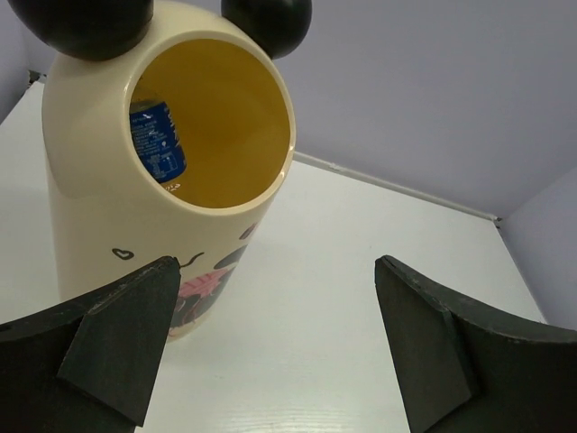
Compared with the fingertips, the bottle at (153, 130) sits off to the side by 11.6 centimetres left.
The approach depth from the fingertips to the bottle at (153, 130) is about 18.0 centimetres.
